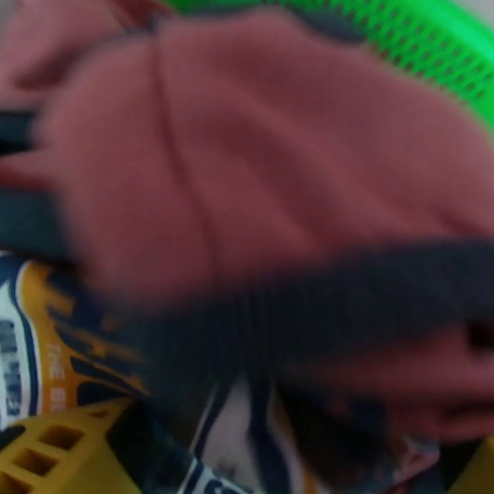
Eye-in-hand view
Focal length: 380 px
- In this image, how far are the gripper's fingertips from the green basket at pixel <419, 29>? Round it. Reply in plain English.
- Approximately 0.17m.
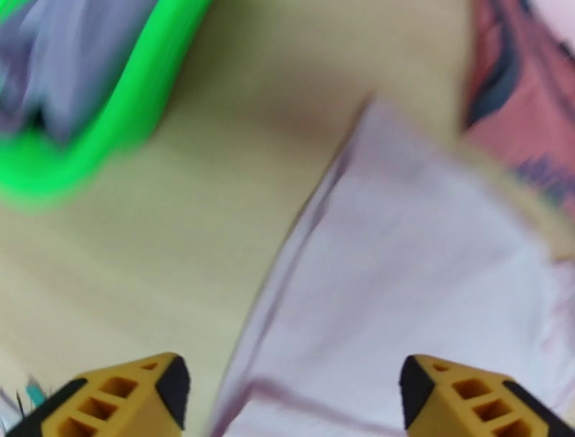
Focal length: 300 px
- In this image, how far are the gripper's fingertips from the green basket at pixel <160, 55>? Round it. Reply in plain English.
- Approximately 0.13m.
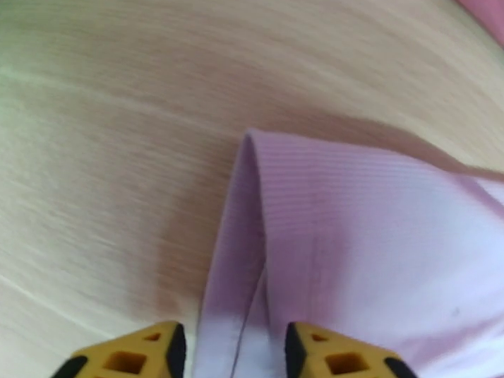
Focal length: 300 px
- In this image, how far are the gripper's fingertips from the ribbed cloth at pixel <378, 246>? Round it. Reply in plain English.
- Approximately 0.06m.
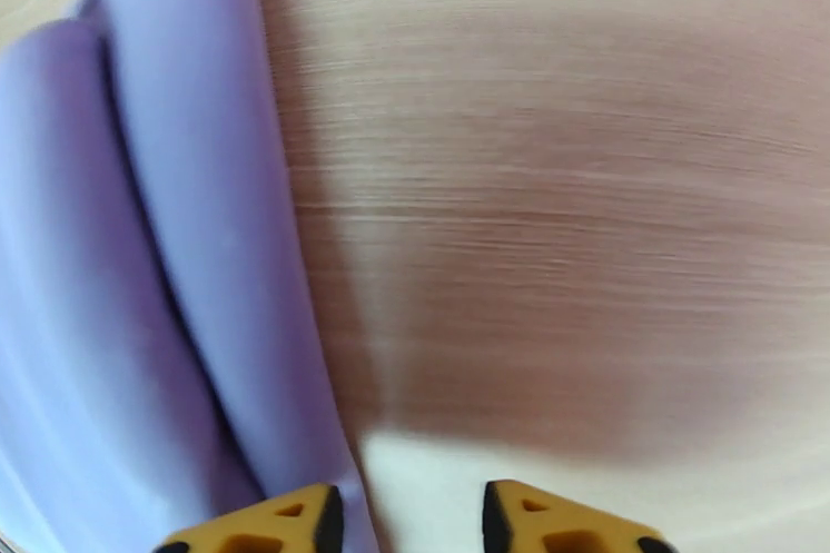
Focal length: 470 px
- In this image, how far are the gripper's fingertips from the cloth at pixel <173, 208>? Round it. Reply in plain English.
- Approximately 0.08m.
